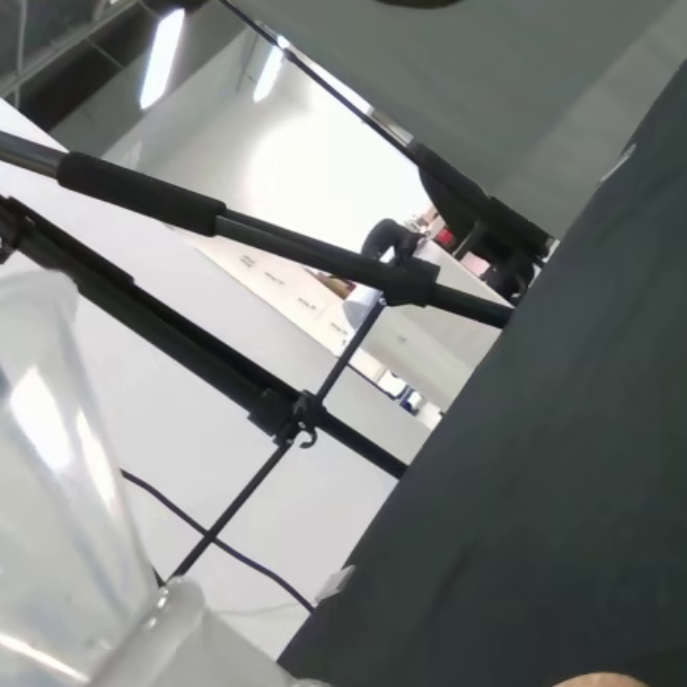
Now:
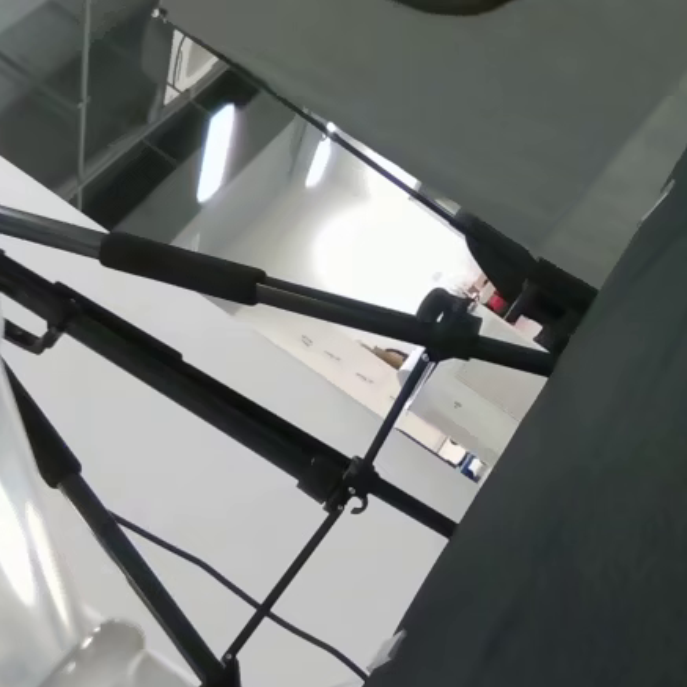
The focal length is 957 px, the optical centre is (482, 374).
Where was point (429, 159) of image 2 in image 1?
[388, 89]
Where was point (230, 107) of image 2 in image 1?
[180, 12]
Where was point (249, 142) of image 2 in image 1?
[197, 49]
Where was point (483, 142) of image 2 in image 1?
[444, 76]
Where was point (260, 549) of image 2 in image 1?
[196, 470]
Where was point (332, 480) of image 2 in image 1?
[282, 413]
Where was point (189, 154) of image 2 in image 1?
[134, 58]
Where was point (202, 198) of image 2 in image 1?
[145, 105]
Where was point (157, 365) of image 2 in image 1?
[110, 288]
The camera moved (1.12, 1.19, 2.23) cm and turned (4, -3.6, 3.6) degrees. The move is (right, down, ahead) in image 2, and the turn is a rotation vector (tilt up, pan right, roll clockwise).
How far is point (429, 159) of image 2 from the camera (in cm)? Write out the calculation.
In image 1: (388, 89)
Lens distortion: small
Without the rotation = (388, 89) rotated by (-4, 3.6, -3.6) degrees = (434, 166)
Parallax in y = 166 - 159 = 7 px, too small to triangulate
Depth ~ 218.9 cm
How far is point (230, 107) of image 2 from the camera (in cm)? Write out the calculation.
In image 1: (180, 12)
Lens distortion: small
Without the rotation = (180, 12) rotated by (-4, 3.6, -3.6) degrees = (232, 109)
Parallax in x = 232 - 230 = 2 px, too small to triangulate
Depth ~ 695.2 cm
